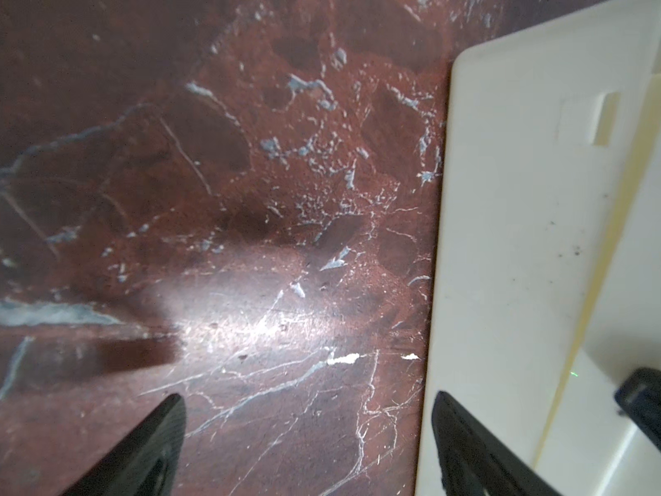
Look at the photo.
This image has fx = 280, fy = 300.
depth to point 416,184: 0.141 m
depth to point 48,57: 0.064 m
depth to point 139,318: 0.093 m
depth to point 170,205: 0.088 m
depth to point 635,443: 0.100 m
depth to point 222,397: 0.120 m
